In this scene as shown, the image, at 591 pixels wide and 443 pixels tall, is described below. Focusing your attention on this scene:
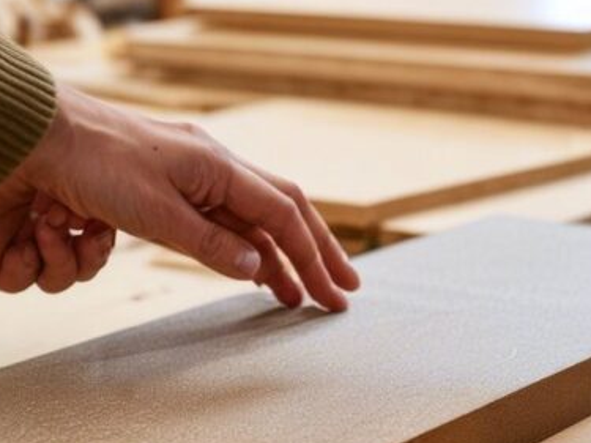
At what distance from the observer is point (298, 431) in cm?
116

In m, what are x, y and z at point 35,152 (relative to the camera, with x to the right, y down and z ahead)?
(-0.18, -0.05, 1.21)

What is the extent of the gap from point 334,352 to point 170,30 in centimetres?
160

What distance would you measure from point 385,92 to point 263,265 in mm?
1105

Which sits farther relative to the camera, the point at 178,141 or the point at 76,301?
the point at 76,301

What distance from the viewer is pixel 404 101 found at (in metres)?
2.48

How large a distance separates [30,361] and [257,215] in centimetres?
20

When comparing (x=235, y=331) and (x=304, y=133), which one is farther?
(x=304, y=133)

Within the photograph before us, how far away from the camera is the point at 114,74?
2.90 m

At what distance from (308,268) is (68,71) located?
1588mm

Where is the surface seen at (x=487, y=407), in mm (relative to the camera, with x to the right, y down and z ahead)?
(133, 129, 1204)

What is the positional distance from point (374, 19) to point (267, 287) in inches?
43.5

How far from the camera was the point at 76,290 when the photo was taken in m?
1.66

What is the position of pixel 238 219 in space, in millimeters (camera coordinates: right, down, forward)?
(-44, -1, 1371)

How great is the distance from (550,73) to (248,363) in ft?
3.62

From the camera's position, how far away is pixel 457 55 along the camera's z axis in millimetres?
2452

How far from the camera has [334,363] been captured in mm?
1309

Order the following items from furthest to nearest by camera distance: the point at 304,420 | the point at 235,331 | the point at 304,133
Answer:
the point at 304,133, the point at 235,331, the point at 304,420

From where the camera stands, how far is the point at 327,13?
2.63 metres

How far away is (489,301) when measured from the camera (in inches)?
57.9

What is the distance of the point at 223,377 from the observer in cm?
129

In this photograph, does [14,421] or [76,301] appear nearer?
[14,421]

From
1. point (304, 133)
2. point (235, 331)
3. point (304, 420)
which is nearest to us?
point (304, 420)
